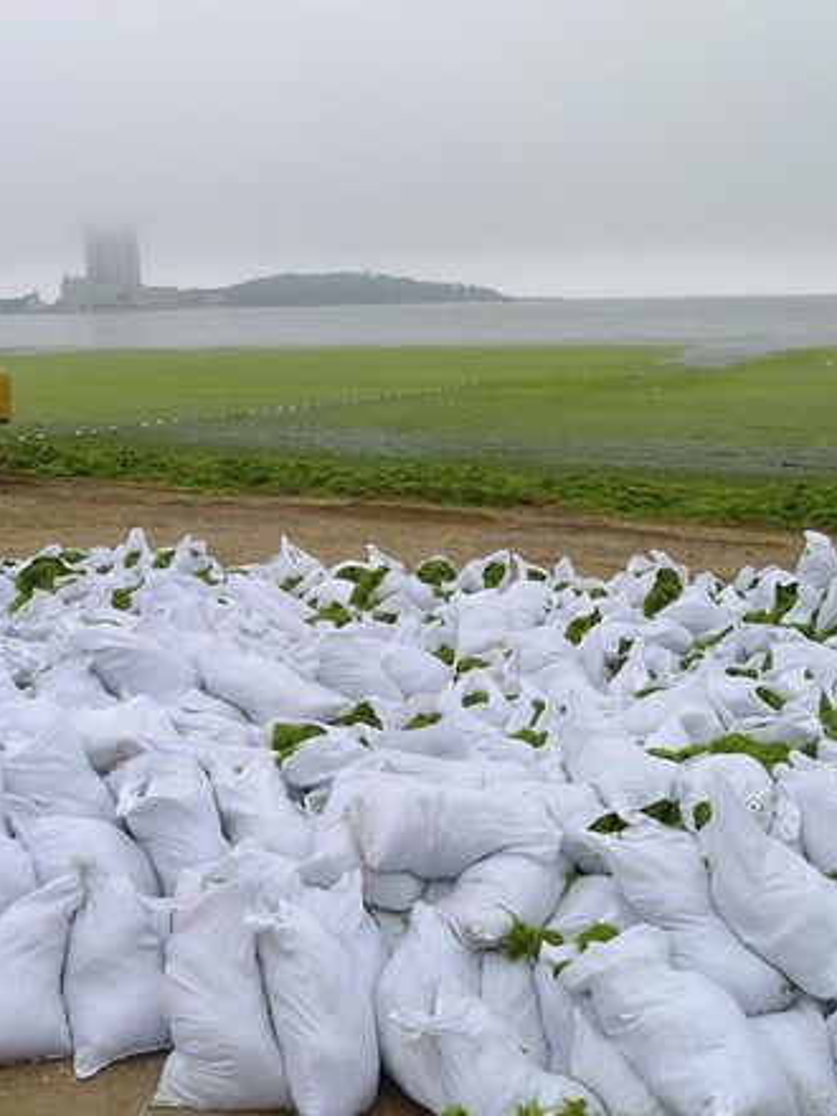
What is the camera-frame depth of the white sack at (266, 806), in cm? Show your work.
Edge pixels: (227, 755), (288, 859)
True size parallel to the image plane ≈ 33.9 cm
Apparent size = √((288 − 227)² + (859 − 755)²) = 121 px
Focal length ≈ 1320 px
Distance = focal length × true size / apparent size = 1320 × 33.9 / 121 = 369.8 cm
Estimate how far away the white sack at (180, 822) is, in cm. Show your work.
Edge pixels: (141, 755), (206, 864)
True size parallel to the image plane ≈ 35.1 cm
Apparent size = √((206 − 141)² + (864 − 755)²) = 127 px
Distance = focal length × true size / apparent size = 1320 × 35.1 / 127 = 364.8 cm
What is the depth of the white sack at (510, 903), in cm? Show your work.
Edge pixels: (447, 920), (570, 867)
True size parallel to the image plane ≈ 33.0 cm
Apparent size = √((570 − 447)² + (920 − 867)²) = 134 px
Distance = focal length × true size / apparent size = 1320 × 33.0 / 134 = 325.1 cm
